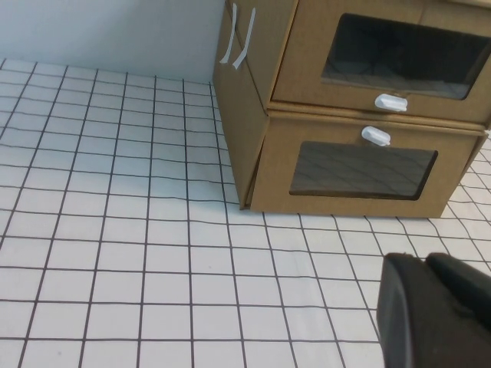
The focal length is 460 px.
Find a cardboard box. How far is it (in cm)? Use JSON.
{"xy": [278, 149], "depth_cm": 52.8}
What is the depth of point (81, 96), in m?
0.71
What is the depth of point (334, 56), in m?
0.48
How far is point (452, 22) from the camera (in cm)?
46.8
